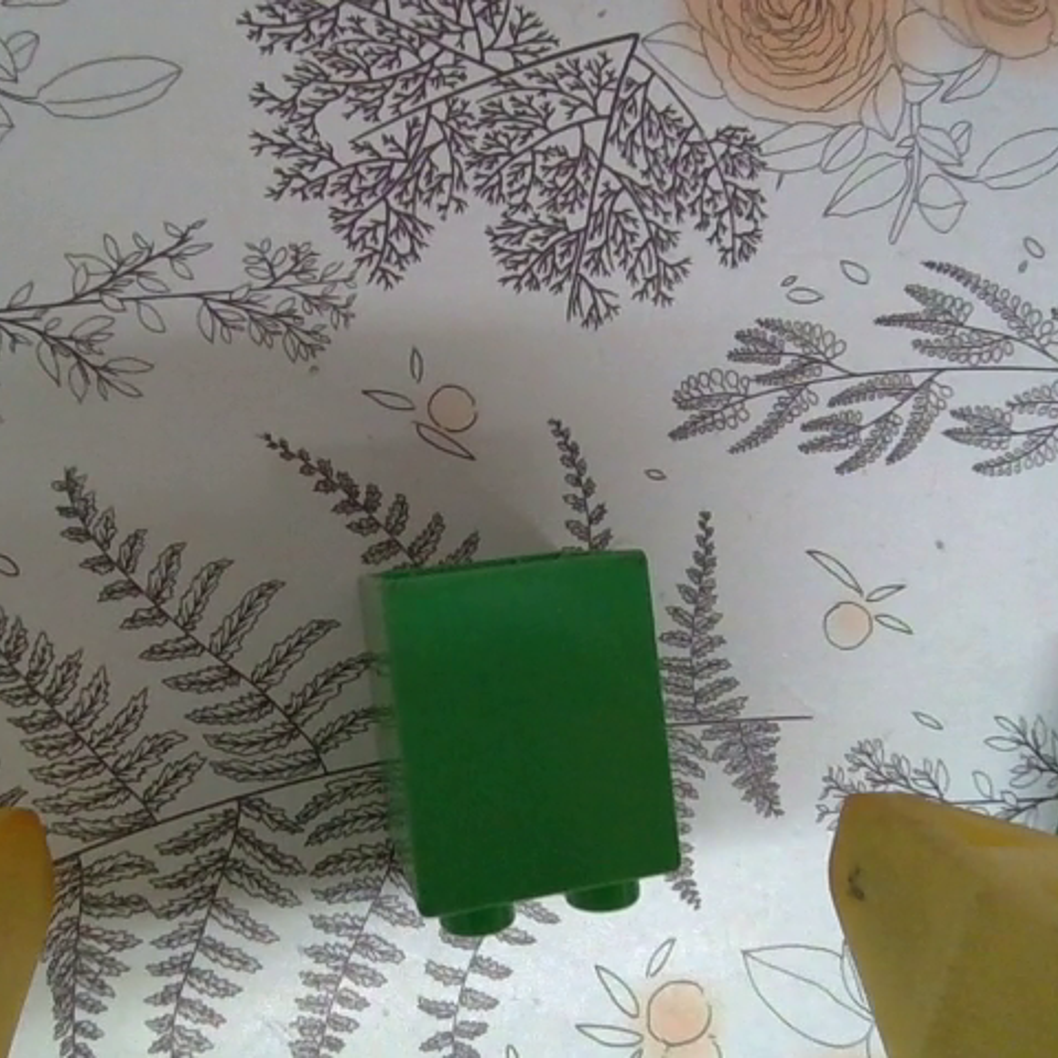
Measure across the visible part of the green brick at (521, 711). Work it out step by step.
Real span ≈ 3.9 cm
Edges: (502, 558), (544, 895)
Apparent span = sqrt((544 - 502)^2 + (895 - 558)^2) = 340 px
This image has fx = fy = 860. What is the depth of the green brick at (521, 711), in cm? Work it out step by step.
Depth = focal length * real span / apparent span = 860 * 3.9 / 340 = 9.9 cm
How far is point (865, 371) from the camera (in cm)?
14.1
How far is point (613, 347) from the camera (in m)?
0.134
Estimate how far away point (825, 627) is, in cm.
13.8
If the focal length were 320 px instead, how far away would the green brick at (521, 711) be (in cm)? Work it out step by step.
Depth = focal length * real span / apparent span = 320 * 3.9 / 340 = 3.7 cm
